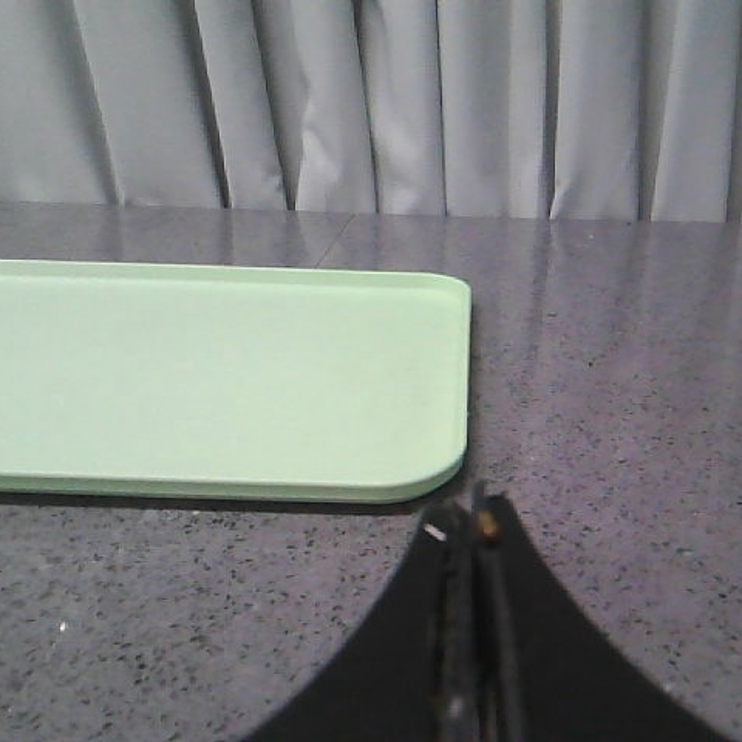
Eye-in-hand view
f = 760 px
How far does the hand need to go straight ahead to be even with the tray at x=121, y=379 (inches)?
Approximately 10.1 in

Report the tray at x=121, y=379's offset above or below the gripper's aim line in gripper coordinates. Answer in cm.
Down 7.6 cm

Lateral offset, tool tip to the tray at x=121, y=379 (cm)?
Left 17.2 cm

